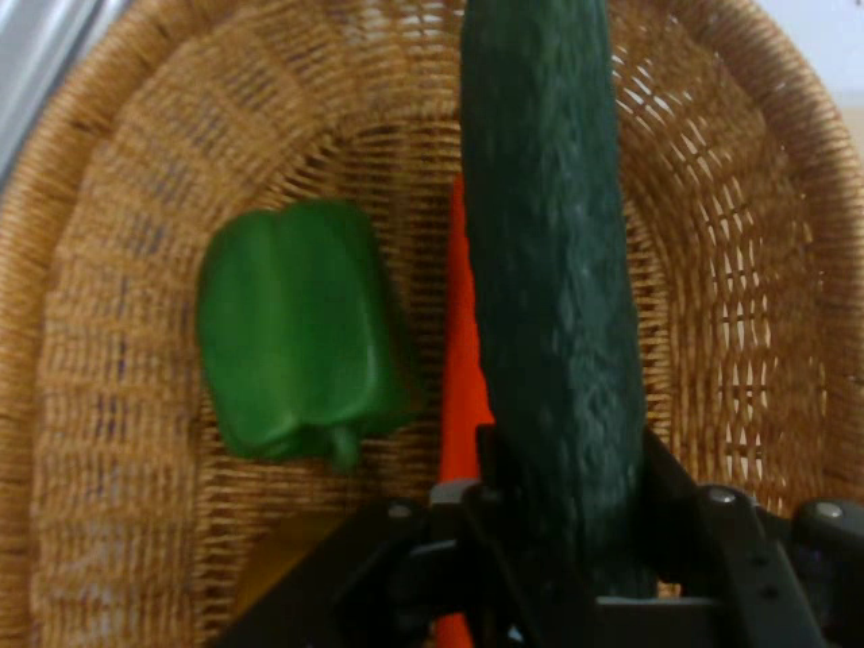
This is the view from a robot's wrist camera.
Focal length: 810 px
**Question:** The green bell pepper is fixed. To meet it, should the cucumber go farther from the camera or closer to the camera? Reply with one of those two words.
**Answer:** farther

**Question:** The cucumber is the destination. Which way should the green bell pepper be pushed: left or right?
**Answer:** right

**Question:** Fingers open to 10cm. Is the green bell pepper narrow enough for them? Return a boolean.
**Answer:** true

